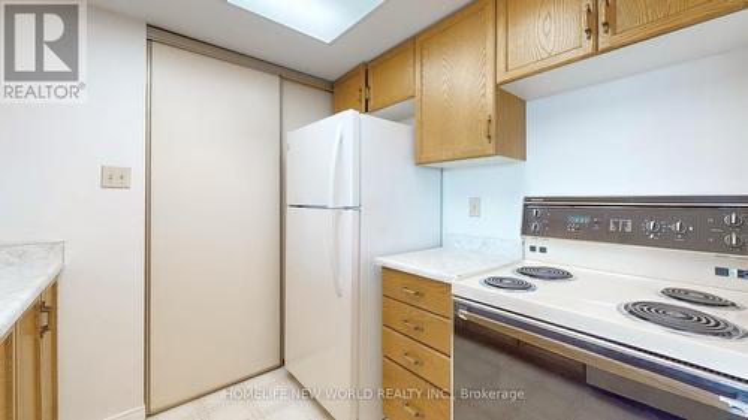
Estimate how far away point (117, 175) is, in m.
1.605
